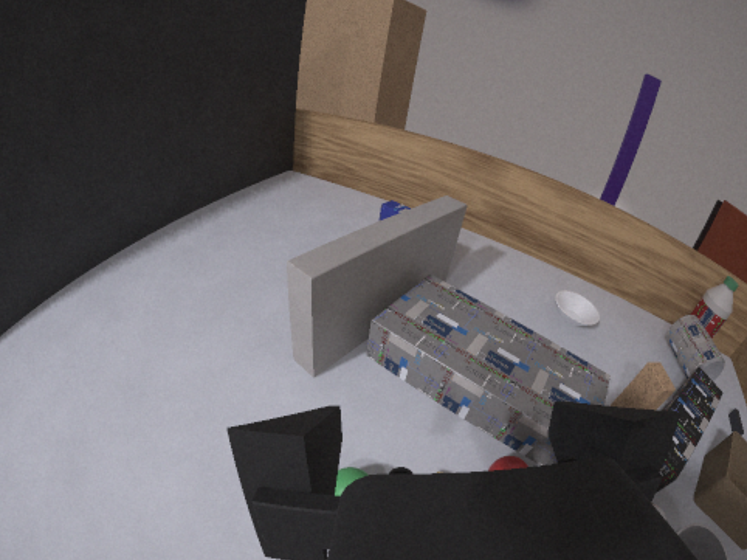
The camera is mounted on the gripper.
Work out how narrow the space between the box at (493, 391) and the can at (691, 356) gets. 229 millimetres.
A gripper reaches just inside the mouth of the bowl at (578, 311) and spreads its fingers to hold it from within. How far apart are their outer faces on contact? 74 millimetres.
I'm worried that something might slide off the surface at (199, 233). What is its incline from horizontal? 0°.
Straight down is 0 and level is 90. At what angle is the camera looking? 53°.
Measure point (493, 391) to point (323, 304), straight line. 172 millimetres.
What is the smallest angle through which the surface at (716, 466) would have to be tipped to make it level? 90°.
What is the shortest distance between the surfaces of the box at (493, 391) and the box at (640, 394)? 40 millimetres.
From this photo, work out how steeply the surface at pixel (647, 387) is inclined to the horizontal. 90°.
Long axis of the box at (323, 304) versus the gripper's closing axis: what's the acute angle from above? 51°.
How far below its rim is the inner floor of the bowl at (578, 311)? 22 millimetres.
